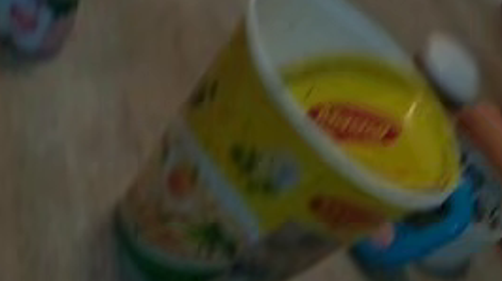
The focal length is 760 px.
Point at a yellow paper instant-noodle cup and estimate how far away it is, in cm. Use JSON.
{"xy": [312, 136], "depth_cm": 20.2}
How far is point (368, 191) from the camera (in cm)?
20.6
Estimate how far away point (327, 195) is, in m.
0.211
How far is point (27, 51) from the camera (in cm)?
32.5
